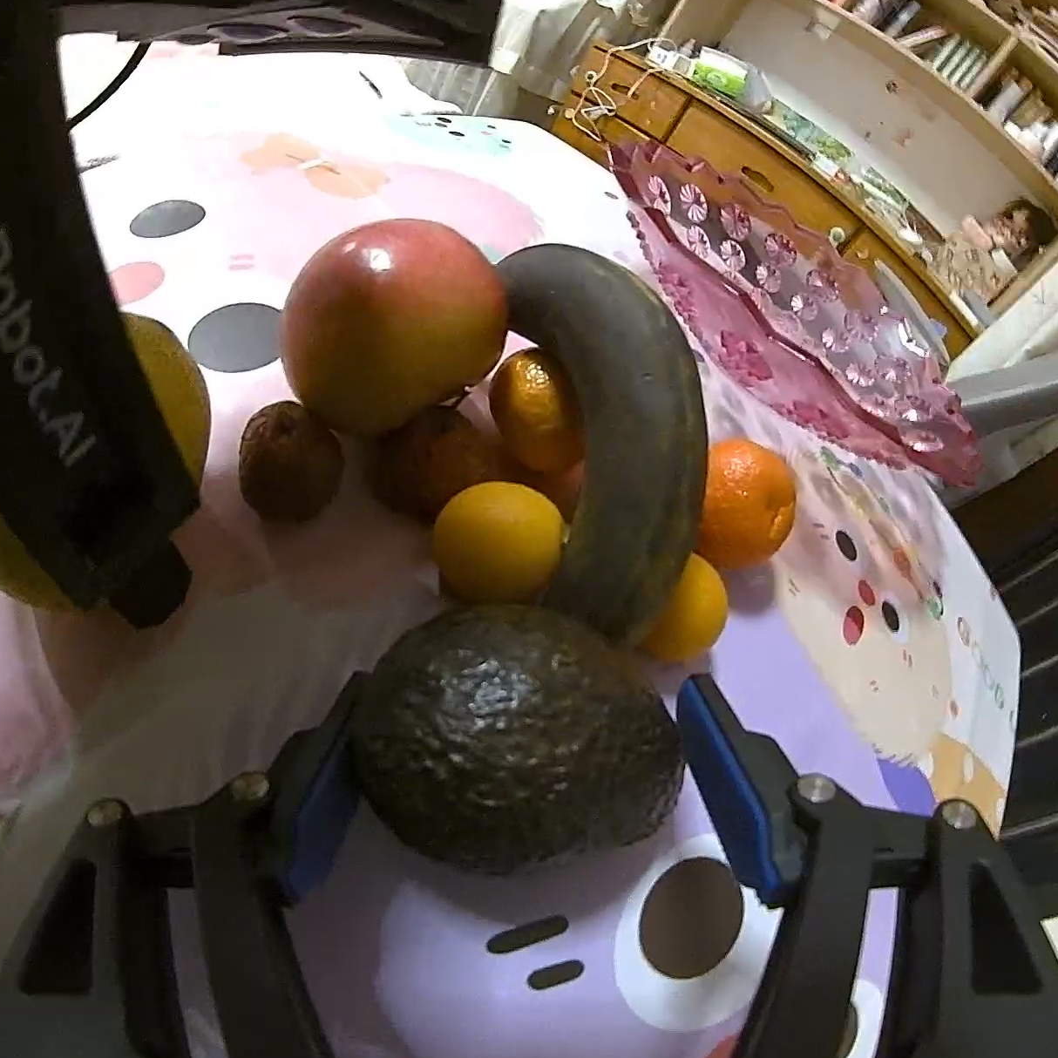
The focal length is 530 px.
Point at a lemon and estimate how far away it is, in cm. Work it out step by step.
Pixel: (498, 536)
Endpoints: (432, 542), (561, 542)
Size in the image = 561 - 432 = 129 px
Actual size: about 3.3 cm
Distance = focal length * actual size / size in the image = 530 * 3.3 / 129 = 13.6 cm
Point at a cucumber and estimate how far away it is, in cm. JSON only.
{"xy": [624, 351], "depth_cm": 12.8}
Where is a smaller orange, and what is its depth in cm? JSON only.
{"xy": [749, 489], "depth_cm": 16.9}
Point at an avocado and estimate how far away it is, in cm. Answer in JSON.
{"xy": [508, 741], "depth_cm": 8.5}
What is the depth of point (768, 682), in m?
0.179
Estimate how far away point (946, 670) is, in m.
0.236
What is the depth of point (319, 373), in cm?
12.5
